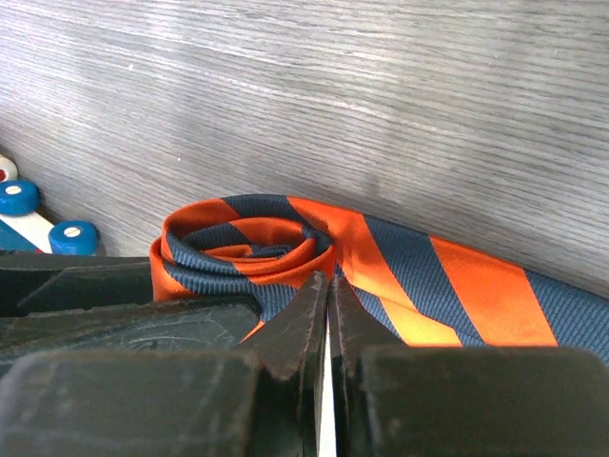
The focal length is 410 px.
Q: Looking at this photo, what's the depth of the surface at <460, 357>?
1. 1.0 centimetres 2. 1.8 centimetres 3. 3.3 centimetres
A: 3
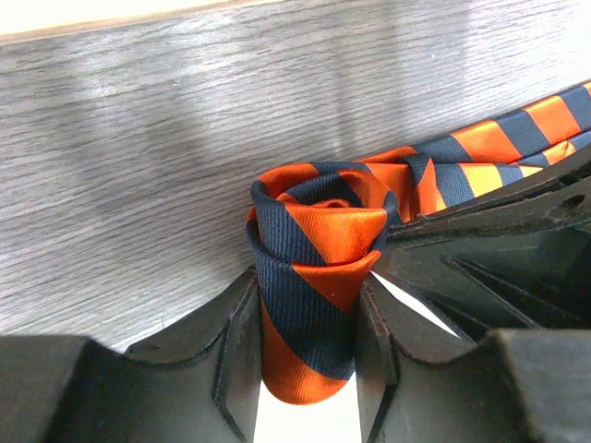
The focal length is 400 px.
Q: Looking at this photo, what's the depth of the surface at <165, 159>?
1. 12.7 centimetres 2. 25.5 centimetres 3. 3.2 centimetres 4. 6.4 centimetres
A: 1
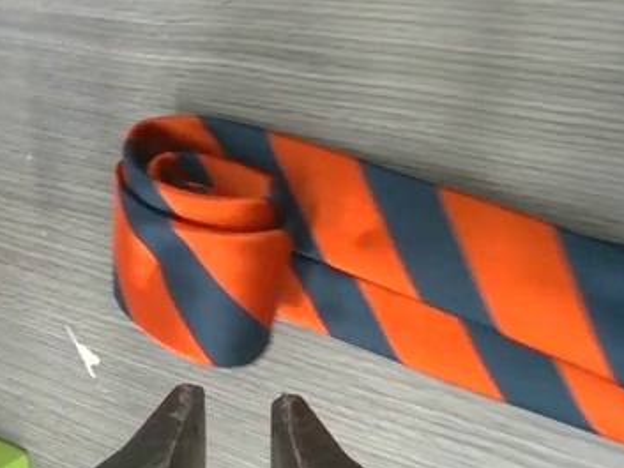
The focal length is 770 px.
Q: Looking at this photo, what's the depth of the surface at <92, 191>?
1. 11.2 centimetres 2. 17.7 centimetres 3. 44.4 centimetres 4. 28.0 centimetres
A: 4
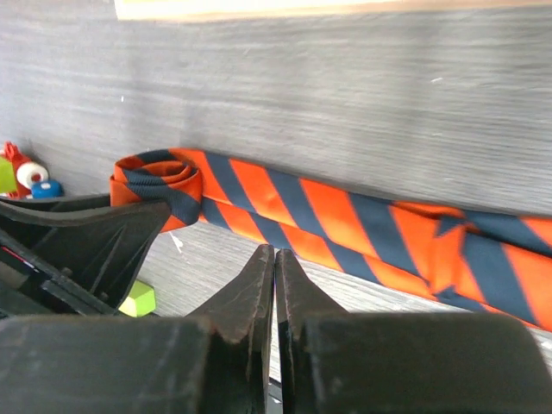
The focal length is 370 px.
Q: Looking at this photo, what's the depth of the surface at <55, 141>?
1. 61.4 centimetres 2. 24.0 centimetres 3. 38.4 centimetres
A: 3
